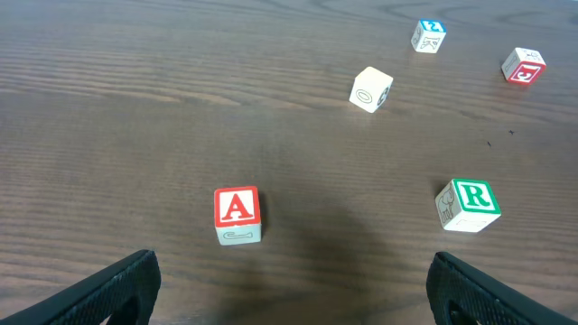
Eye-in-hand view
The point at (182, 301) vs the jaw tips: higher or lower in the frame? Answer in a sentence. The point at (182, 301) is lower in the frame.
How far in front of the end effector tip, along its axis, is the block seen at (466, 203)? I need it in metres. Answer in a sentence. To be level with the block seen at (466, 203), the gripper must still advance 0.108 metres.
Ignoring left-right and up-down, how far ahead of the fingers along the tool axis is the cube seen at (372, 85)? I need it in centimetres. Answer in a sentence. The fingertips would draw level with the cube seen at (372, 85) after a forward move of 22.4 centimetres.
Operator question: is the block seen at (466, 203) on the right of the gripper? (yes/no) yes
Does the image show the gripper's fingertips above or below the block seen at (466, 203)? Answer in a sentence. In the image, the gripper's fingertips are below the block seen at (466, 203).
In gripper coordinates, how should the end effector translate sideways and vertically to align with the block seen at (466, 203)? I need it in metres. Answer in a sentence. It's 0.129 metres right and 0.048 metres down in the gripper's frame.
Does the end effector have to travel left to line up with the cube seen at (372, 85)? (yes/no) no
